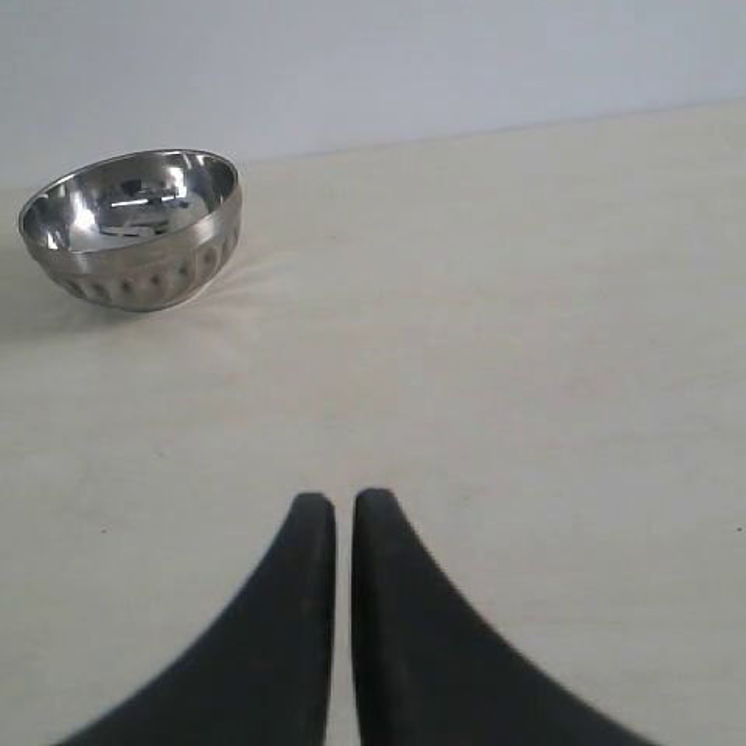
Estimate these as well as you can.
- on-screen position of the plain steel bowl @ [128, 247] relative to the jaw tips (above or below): above
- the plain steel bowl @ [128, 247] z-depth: 42.2 cm
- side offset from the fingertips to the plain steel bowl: left 11.6 cm
